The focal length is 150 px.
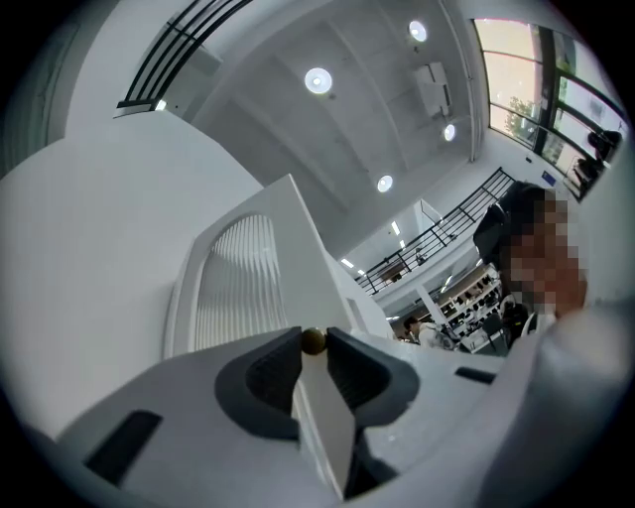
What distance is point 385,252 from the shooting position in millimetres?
6593

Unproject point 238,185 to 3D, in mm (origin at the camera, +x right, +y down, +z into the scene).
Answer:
(-745, -650, 1243)

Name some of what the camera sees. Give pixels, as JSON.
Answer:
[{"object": "door panel", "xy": [244, 289]}]

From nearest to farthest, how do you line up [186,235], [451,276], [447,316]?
1. [186,235]
2. [447,316]
3. [451,276]

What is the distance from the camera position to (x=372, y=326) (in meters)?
1.68

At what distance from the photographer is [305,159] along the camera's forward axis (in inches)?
157.33

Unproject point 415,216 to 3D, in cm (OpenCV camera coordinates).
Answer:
(436.6, -165.3, 588.8)

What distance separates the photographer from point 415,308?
5565 mm

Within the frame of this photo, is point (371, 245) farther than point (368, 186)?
Yes

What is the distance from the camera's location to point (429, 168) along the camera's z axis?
473.4cm

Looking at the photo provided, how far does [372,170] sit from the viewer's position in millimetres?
4598

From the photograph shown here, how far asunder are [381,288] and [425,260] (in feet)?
5.81

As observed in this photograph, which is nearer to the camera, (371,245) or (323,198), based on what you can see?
(323,198)

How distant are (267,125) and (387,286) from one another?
5.93 meters

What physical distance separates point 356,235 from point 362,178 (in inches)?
90.72

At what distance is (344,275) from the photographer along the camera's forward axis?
6.968 feet

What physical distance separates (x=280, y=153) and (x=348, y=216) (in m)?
3.43

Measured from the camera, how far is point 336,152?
4007 mm
